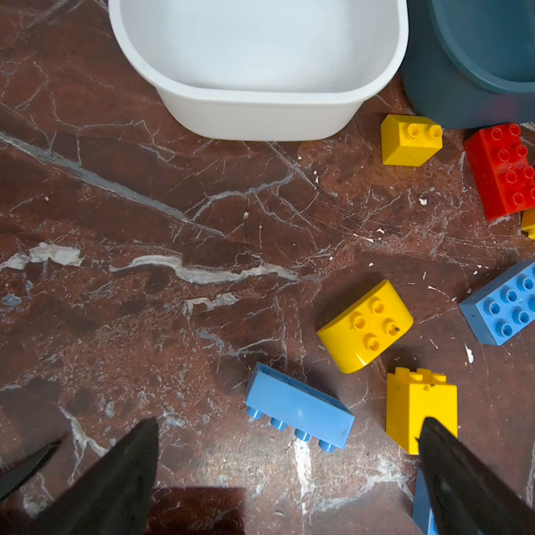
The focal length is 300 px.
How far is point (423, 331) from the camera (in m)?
0.223
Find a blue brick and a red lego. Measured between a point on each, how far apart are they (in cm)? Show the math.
Blue brick: at (516, 298), depth ≈ 21.0 cm
Red lego: at (510, 194), depth ≈ 22.3 cm
Offset in the image plane ≈ 7.1 cm
Depth offset = 22.3 − 21.0 = 1.3 cm
Straight-line distance = √(offset in the image plane² + depth offset²) = √(7.1² + 1.3²) = 7.2 cm
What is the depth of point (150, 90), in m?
0.218
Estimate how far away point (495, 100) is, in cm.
19.4
